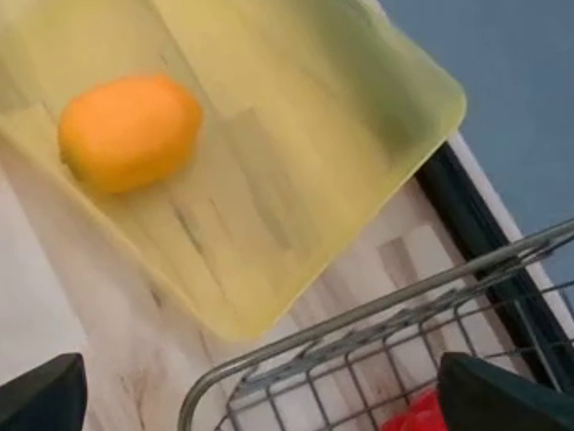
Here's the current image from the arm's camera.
Q1. In the photo, is the yellow tray located at (339,171) right or left of the orange lemon located at (129,130)?
A1. right

Q2. Gripper should back off from the orange lemon located at (129,130). Down or up in the image?
A2. down

